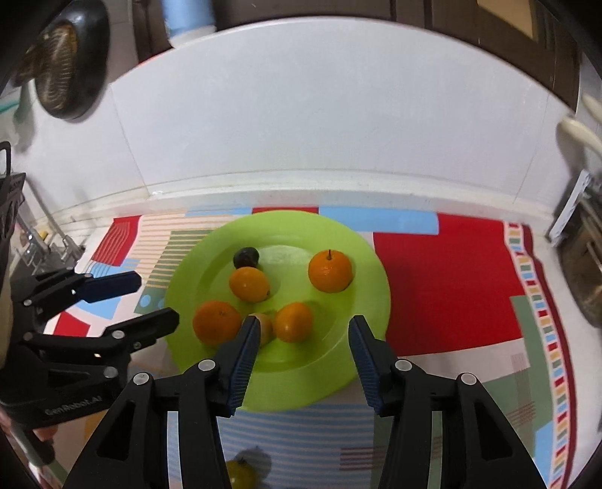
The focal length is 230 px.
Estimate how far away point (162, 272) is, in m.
0.249
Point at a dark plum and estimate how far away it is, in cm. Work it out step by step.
Location: (245, 258)
Opposite edges: (232, 258), (259, 257)
Size in the image = √((259 − 232)² + (258 − 257)²) = 27 px
Actual size ≈ 2.7 cm
Distance = focal length × actual size / size in the image = 230 × 2.7 / 27 = 23.0 cm
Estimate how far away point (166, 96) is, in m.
0.187
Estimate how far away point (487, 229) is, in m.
0.248
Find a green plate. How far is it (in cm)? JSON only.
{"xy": [361, 256], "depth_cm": 22.5}
